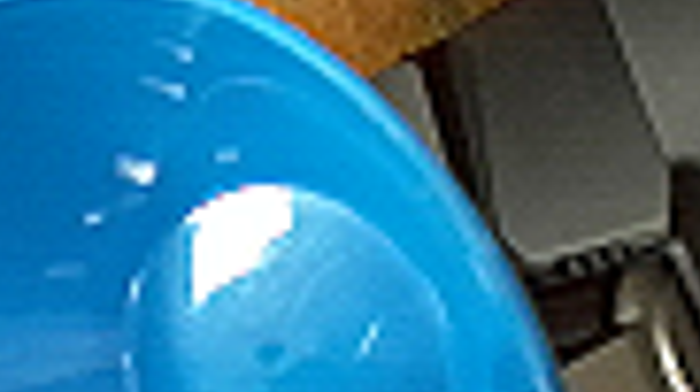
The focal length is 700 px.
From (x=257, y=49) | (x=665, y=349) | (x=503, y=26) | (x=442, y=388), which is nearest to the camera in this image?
(x=257, y=49)

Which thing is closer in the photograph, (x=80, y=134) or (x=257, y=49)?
(x=257, y=49)

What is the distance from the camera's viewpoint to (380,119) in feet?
0.40

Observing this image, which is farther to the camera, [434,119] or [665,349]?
[434,119]

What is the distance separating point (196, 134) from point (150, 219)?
3.4 centimetres

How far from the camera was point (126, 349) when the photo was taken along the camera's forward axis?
0.20m

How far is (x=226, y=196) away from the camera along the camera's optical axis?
0.19m

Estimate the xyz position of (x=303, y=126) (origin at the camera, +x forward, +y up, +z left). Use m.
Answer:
(0.156, 0.016, 0.010)

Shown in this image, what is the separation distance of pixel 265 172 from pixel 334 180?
22 mm

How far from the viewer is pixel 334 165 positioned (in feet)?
0.53

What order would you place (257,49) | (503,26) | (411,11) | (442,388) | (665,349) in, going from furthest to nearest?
(411,11)
(503,26)
(665,349)
(442,388)
(257,49)

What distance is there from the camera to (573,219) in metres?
0.57

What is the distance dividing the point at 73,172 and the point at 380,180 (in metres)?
0.08

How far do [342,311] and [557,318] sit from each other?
1.057ft

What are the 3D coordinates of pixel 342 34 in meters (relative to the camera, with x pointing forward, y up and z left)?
(1.051, 0.248, 0.011)

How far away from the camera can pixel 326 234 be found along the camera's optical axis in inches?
6.93

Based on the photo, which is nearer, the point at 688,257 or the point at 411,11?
the point at 688,257

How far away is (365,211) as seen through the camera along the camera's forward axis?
16.6 centimetres

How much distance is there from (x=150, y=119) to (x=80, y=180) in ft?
0.09

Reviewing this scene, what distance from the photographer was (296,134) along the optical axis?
160 millimetres

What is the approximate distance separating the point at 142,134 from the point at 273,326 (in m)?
0.06

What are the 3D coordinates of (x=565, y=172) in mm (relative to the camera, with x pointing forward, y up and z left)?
(575, 19, -181)

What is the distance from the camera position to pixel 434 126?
0.63m
